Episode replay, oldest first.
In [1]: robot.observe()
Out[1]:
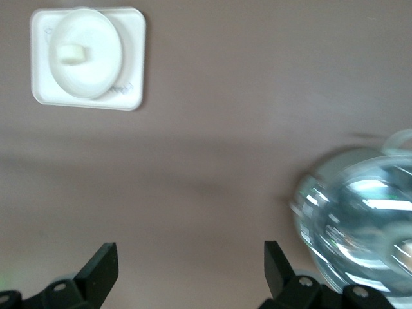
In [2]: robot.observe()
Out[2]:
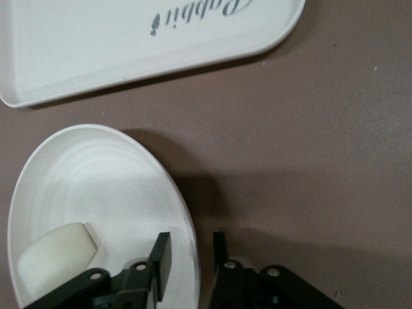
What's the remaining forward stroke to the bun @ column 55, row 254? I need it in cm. Roughly 2.5cm.
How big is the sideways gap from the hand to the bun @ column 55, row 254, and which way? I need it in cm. Left 10.6cm.
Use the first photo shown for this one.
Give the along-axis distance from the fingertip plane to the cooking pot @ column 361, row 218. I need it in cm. Roughly 26.9cm.
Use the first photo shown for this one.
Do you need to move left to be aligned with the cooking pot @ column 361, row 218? Nope.
